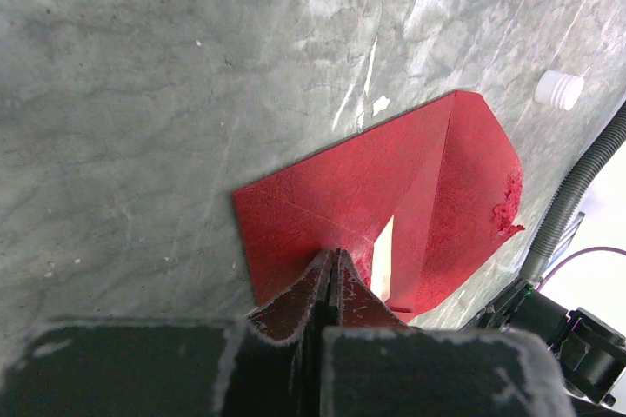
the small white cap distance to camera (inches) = 9
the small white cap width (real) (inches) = 1
